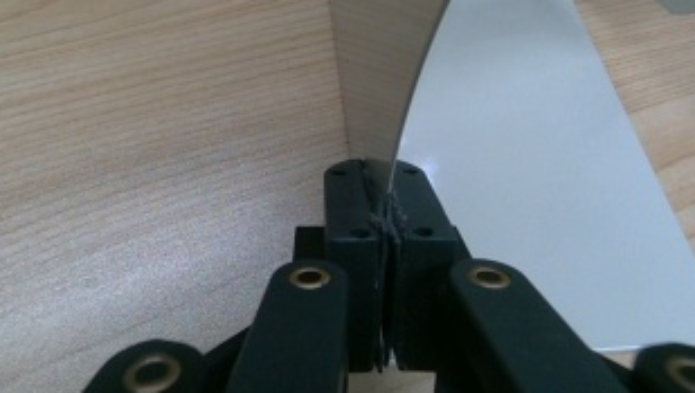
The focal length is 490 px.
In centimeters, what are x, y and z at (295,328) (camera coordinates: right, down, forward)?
(-0.7, 1.6, 6.1)

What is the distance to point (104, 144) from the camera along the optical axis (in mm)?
113

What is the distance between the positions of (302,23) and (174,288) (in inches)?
3.41

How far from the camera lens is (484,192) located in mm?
127

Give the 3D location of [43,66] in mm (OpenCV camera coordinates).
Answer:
(-79, -34, 121)

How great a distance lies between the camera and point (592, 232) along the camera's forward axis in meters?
0.13

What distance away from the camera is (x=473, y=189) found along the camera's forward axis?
12.6cm

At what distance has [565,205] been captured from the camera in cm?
12.9

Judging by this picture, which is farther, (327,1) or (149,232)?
(327,1)

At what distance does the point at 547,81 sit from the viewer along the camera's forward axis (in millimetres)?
151

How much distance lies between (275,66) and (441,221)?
0.249ft

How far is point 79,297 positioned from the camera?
96 millimetres

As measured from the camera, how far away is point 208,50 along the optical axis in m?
0.13

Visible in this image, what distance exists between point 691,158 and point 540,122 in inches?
1.81

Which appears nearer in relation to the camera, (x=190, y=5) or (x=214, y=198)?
(x=214, y=198)

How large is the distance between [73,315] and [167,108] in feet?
0.18

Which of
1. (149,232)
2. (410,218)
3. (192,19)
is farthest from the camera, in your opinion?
(192,19)

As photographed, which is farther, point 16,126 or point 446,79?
point 446,79

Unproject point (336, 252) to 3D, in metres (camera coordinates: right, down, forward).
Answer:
(-0.002, 0.009, 0.077)

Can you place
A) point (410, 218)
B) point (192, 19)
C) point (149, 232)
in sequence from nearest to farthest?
point (410, 218), point (149, 232), point (192, 19)

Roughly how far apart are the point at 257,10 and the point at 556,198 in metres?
0.10

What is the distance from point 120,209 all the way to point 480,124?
0.10m

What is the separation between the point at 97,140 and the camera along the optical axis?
11.4 centimetres
